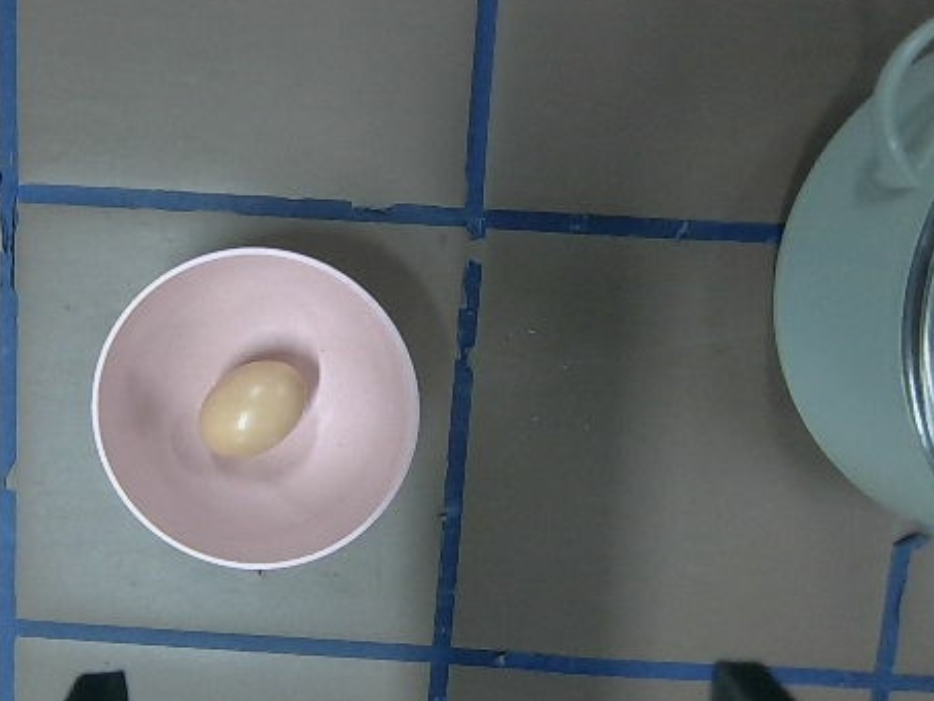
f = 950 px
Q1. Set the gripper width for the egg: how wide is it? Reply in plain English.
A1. Width-wise, the egg comes in at 2.3 inches.

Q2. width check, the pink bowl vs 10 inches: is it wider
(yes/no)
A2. No.

